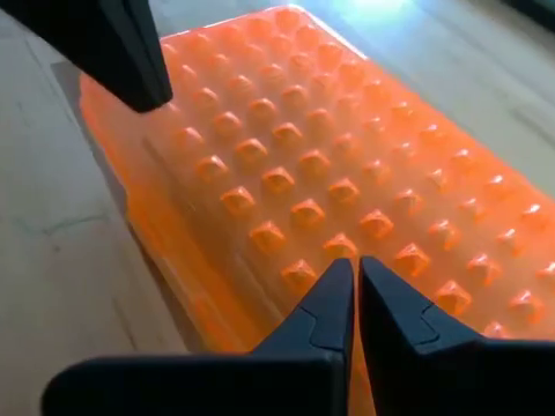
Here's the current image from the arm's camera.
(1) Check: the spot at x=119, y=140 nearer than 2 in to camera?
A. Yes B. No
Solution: B
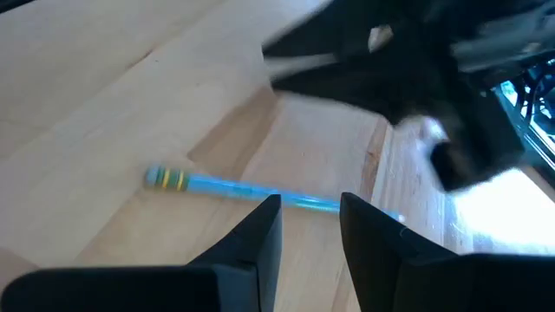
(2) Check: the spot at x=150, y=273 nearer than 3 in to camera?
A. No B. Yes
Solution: B
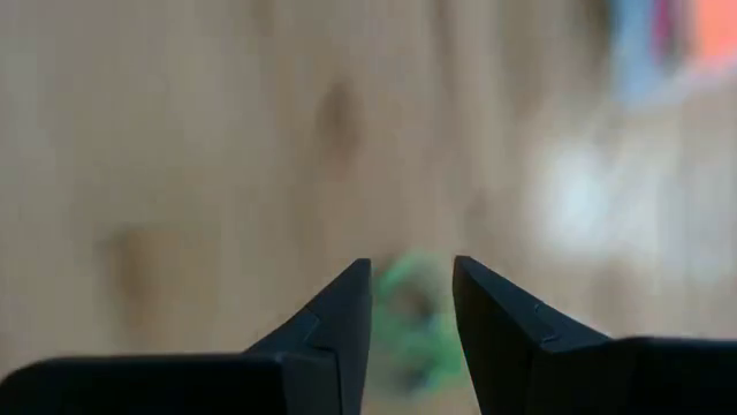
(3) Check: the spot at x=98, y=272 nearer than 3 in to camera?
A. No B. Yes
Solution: A
